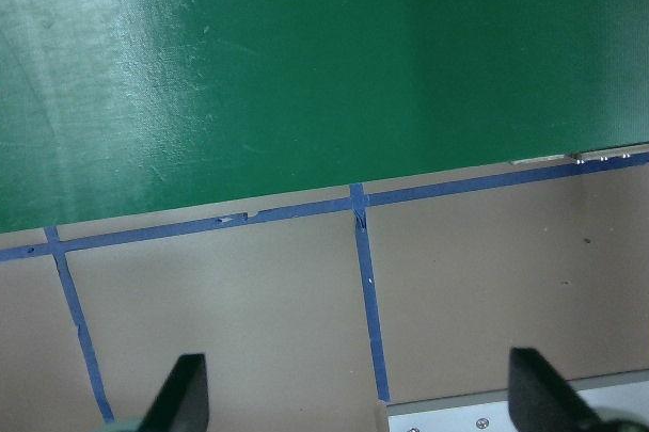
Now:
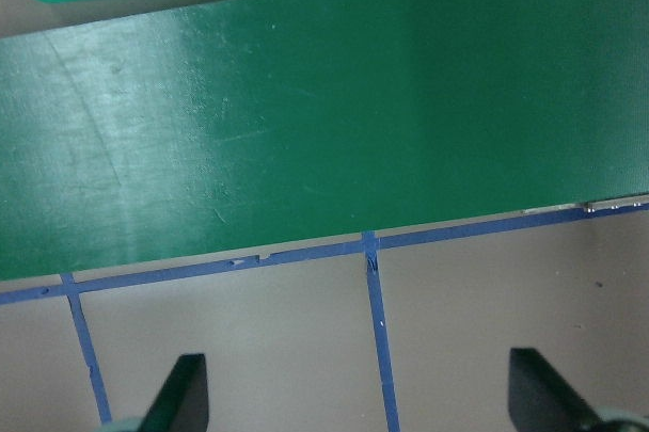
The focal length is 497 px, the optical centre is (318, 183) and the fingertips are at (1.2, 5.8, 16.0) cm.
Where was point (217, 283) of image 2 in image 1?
[204, 241]
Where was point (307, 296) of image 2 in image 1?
[296, 253]
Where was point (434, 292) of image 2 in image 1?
[423, 249]
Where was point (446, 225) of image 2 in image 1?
[436, 181]
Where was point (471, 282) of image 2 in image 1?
[459, 239]
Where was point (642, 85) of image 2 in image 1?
[641, 33]
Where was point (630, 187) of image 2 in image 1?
[628, 136]
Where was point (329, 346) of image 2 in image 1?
[318, 303]
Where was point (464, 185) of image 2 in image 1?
[454, 134]
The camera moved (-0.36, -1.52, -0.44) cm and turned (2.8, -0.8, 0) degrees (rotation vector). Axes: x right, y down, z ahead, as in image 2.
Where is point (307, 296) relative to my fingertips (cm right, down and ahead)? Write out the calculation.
Same point in image 1: (296, 253)
Lens distortion: small
With the camera's turn undone = (296, 253) rotated by (-2.8, 0.8, 0) degrees = (303, 278)
Shift in y = 278 - 296 = -18 px
Pixels from centre = 278 - 183 = 95 px
Depth = (focal length * move down - pixels from centre * move ahead) / shift = (497 * (-1.52) - 95 * (-0.44)) / (-18) = (-755.44 - (-41.8)) / (-18) = -713.64 / (-18) = 39.6 cm
Right of the camera = (x - centre x) * depth / focal length = (307 - 318) * 39.6 / 497 = -0.9 cm
Down from the camera = (y - centre y) * depth / focal length = (296 - 183) * 39.6 / 497 = 9.0 cm
Offset = (right, down, depth) - fingertips = (-0.9, 9.0, 39.6) - (1.2, 5.8, 16.0) = (-2.1, 3.2, 23.6) cm
Would closing now pinch that exact spot? no
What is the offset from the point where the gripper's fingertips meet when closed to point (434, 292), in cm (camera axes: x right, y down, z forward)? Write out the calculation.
Same point in image 1: (423, 249)
Lens distortion: small
With the camera's turn undone = (423, 249) rotated by (-2.8, 0.8, 0) degrees = (431, 274)
Shift in y = 274 - 292 = -18 px
Pixels from centre = 274 - 183 = 91 px
Depth = (focal length * move down - pixels from centre * move ahead) / shift = (497 * (-1.52) - 91 * (-0.44)) / (-18) = (-755.44 - (-40.04)) / (-18) = -715.4 / (-18) = 39.7 cm
Right of the camera = (x - centre x) * depth / focal length = (434 - 318) * 39.7 / 497 = 9.3 cm
Down from the camera = (y - centre y) * depth / focal length = (292 - 183) * 39.7 / 497 = 8.7 cm
Offset = (right, down, depth) - fingertips = (9.3, 8.7, 39.7) - (1.2, 5.8, 16.0) = (8.1, 2.9, 23.7) cm
Would closing now pinch that exact spot? no
